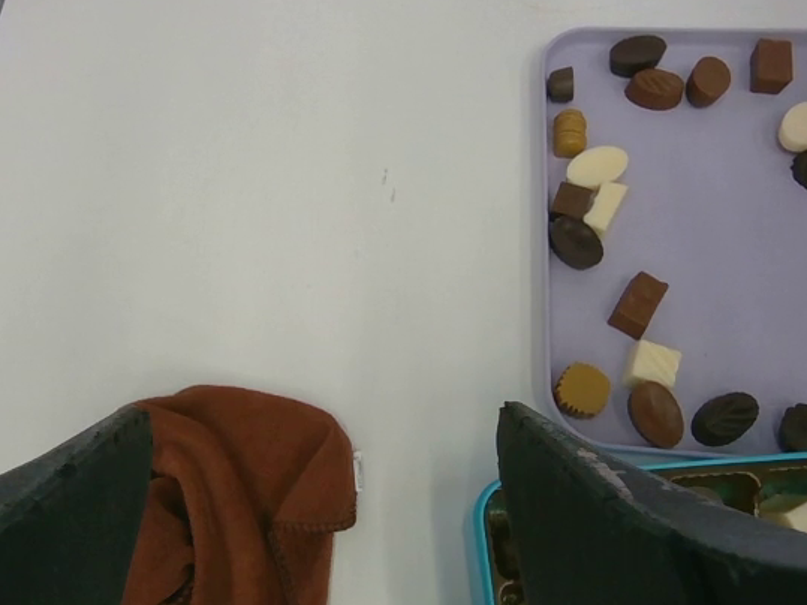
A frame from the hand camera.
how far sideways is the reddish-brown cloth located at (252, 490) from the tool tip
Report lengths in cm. 4.1 centimetres to the left, approximately.
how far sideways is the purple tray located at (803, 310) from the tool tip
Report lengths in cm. 28.1 centimetres to the right, approximately.
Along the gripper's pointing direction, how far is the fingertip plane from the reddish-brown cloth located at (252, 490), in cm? About 8.4 centimetres, forward only.
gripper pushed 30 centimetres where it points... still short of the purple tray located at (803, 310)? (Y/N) N.
